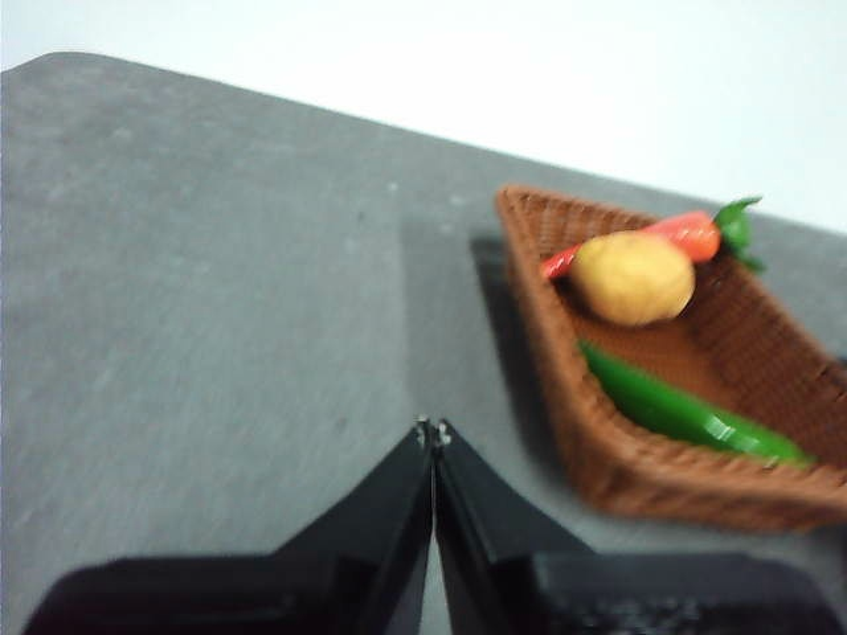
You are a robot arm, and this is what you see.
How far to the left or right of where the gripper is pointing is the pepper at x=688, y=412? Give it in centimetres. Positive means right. 13.6
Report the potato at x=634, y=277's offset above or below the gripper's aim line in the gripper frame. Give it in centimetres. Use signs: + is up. -4.5
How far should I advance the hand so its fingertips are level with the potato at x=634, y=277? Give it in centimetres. 27.8
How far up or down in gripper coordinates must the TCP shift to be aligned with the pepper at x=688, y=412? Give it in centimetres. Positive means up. -8.8
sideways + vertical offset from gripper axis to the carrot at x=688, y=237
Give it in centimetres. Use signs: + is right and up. (19.6, -3.3)
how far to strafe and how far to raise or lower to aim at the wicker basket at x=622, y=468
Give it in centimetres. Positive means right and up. (8.0, -7.7)
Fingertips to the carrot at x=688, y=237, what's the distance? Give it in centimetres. 39.5
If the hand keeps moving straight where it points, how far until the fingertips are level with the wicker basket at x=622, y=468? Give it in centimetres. 10.1
